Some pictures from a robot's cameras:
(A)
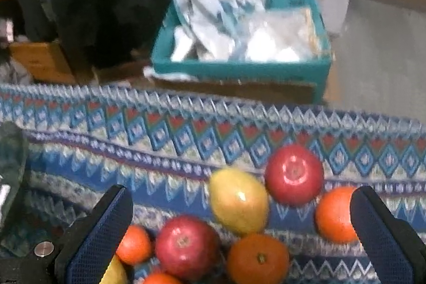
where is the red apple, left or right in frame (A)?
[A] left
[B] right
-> B
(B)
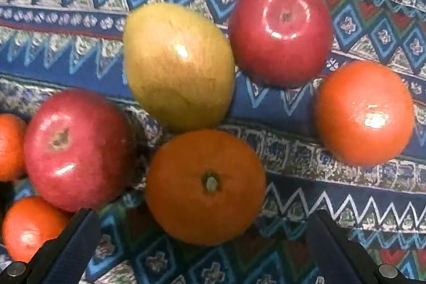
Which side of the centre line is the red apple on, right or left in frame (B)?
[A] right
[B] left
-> B
